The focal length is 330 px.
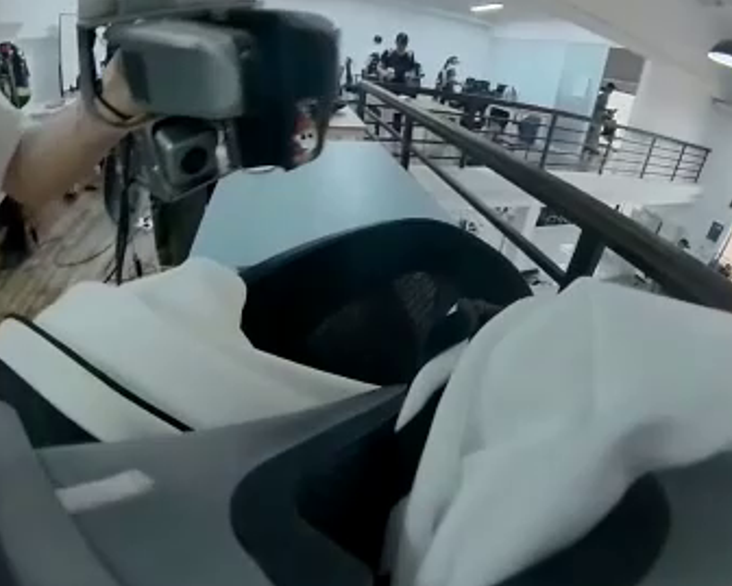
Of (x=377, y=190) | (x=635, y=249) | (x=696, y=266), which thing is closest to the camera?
(x=696, y=266)

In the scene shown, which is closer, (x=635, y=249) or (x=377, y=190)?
(x=635, y=249)

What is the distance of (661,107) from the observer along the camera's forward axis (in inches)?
136.79

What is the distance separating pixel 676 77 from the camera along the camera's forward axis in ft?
10.161

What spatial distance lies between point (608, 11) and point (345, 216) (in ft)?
14.454

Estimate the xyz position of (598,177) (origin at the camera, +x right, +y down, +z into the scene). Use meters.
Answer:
(3.562, -1.729, 4.028)

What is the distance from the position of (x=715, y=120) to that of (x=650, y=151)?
218.2 centimetres

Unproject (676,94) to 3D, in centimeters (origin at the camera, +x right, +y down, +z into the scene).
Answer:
(519.8, -329.6, 329.2)

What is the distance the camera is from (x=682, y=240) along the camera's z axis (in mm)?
4940

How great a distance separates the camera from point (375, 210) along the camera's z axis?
108.9cm

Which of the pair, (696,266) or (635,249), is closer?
(696,266)

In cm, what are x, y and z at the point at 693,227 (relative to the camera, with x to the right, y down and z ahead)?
(687.2, -110.1, 466.2)

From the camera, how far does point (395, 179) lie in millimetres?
1337

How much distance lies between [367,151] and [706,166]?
7412 millimetres

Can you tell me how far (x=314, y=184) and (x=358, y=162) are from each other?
345mm

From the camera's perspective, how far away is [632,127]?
372.1cm

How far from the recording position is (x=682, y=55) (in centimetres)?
261.0

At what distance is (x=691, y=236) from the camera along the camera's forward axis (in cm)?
474.6

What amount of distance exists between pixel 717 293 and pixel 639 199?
20.344 ft

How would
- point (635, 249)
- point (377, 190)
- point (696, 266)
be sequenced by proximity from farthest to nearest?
point (377, 190) → point (635, 249) → point (696, 266)

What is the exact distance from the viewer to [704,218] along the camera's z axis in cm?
438.6

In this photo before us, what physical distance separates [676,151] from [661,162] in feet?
1.387
